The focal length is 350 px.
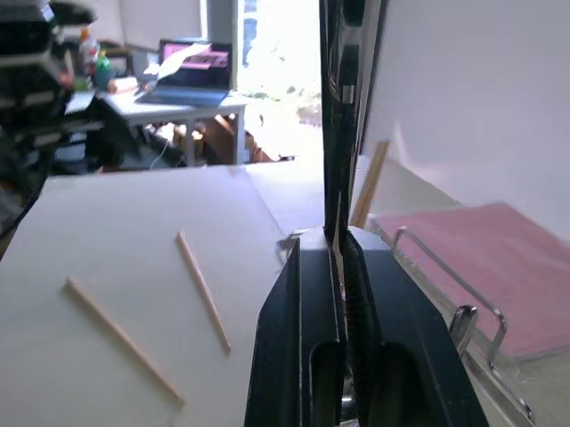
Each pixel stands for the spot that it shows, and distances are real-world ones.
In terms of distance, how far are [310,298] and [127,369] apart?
0.33m

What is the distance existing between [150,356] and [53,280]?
0.614 feet

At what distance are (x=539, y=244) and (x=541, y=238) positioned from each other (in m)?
0.02

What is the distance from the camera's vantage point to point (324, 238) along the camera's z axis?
0.09m

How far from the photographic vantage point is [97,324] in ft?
1.24

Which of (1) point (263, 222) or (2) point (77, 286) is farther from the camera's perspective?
(1) point (263, 222)

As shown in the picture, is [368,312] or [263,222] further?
[263,222]

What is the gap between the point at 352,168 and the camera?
3.29 inches

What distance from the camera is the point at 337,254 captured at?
0.09m

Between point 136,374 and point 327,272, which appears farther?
point 136,374

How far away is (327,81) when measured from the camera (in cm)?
7.9

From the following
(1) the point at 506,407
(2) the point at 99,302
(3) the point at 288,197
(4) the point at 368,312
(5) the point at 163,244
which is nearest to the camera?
(4) the point at 368,312

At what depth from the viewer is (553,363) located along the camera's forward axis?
353mm

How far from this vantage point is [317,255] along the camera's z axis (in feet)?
0.26

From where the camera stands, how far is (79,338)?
36.2cm

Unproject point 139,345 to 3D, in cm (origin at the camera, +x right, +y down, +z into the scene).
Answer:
(-14.4, 13.5, 35.7)

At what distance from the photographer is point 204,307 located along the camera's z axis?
410 mm

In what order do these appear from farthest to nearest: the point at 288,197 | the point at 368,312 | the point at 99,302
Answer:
the point at 288,197
the point at 99,302
the point at 368,312

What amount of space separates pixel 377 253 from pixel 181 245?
466mm

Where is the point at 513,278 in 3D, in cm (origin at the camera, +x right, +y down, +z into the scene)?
(31.8, 8.9, 47.3)

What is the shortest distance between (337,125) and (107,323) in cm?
38.8

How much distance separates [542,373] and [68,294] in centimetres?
52.2

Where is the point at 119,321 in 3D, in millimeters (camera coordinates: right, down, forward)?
(-176, 119, 383)
